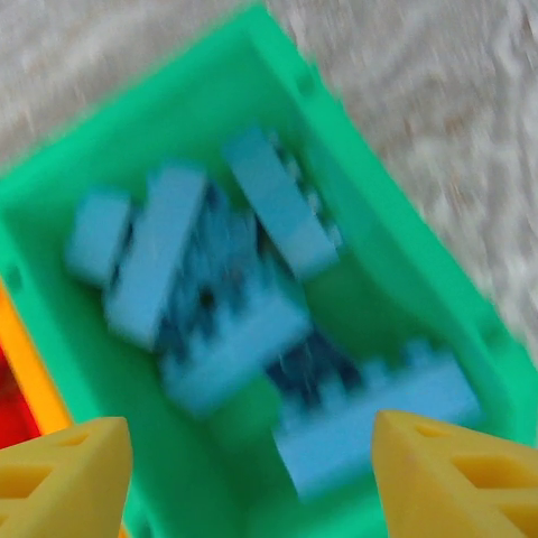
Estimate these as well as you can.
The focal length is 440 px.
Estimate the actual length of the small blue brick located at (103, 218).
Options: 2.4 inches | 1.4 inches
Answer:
1.4 inches
